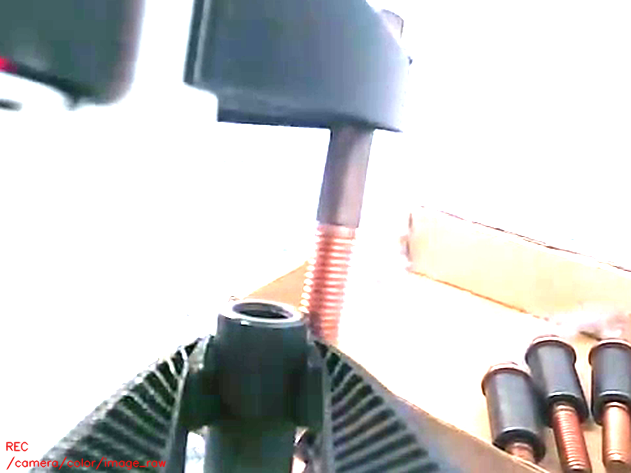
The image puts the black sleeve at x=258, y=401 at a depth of 11.9 cm.
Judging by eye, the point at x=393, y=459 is 8.9 cm from the camera.
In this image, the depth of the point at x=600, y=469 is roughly 22.0 cm.
